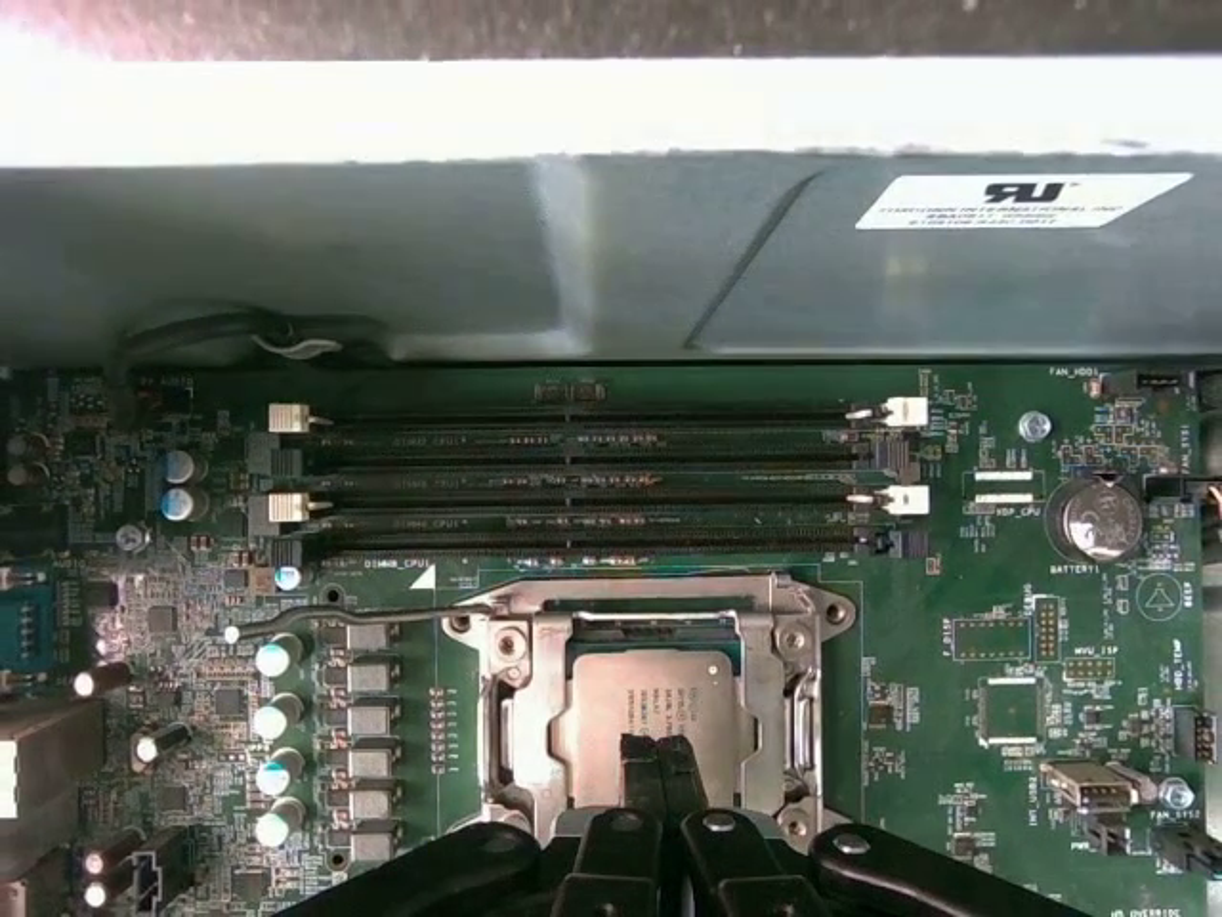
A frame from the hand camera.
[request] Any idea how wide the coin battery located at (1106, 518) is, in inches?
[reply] About 0.9 inches, judging by the image.
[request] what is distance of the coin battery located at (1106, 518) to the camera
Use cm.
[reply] About 18.6 centimetres.
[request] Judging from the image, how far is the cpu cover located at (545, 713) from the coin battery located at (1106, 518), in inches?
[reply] It's about 5.8 inches.
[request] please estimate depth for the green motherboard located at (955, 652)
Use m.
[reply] Around 0.191 metres.
